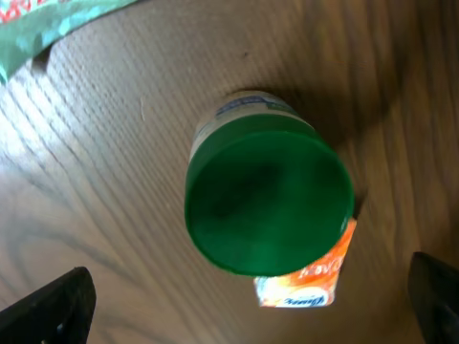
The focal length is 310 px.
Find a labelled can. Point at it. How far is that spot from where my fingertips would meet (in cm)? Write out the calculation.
Where the fingertips would meet: pixel (241, 284), depth ~ 9.5 cm
Labelled can: pixel (271, 199), depth ~ 11.8 cm
Ahead = object depth - fingertip depth = 11.8 - 9.5 = 2.3 cm
Right of the fingertips ~ 1.1 cm
Down from the fingertips ~ -2.4 cm
Straight-line distance = sqrt(ahead**2 + right**2 + down**2) = sqrt(2.3**2 + 1.1**2 + (-2.4)**2) = 3.5 cm
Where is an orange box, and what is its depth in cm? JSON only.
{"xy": [298, 290], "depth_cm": 20.6}
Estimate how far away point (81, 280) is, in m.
0.089
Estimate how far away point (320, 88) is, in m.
0.187
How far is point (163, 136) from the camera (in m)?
0.190
